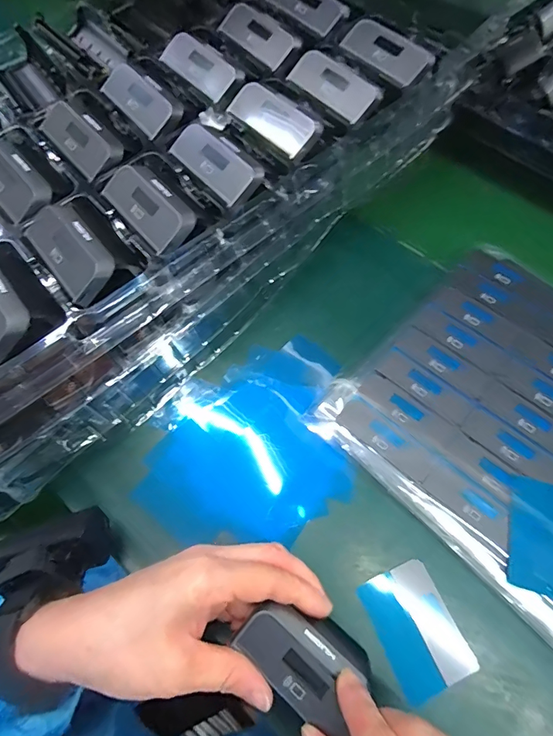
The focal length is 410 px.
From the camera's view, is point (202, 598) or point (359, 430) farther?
point (359, 430)

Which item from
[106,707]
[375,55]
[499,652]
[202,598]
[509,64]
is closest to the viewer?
[202,598]

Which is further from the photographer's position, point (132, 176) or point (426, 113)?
point (426, 113)

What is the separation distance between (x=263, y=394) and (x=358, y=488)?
0.334 feet

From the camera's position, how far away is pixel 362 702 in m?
0.193

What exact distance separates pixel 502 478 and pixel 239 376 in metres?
0.208

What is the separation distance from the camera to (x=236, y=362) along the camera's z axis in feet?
1.133

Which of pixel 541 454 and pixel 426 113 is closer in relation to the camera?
pixel 541 454

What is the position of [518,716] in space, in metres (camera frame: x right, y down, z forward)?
(0.147, 0.212, 0.250)

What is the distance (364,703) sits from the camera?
0.193 m

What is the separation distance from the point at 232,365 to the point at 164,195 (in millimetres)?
140

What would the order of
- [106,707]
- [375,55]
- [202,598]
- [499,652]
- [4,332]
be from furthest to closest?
[375,55], [106,707], [499,652], [4,332], [202,598]

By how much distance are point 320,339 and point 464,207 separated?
32.6 cm

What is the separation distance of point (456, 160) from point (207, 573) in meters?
0.516

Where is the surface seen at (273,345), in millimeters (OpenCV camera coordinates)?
(-3, -19, 351)

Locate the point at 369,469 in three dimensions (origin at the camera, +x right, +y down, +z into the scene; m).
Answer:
(0.067, 0.073, 0.295)

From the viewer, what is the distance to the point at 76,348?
25.8 centimetres

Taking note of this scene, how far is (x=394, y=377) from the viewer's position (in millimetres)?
319

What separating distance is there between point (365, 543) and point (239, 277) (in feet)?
0.699

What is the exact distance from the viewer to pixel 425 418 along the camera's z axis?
30.5cm

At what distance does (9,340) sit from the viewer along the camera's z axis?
0.759 ft

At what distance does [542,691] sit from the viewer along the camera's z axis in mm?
254

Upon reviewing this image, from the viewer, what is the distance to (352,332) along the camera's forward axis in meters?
0.355
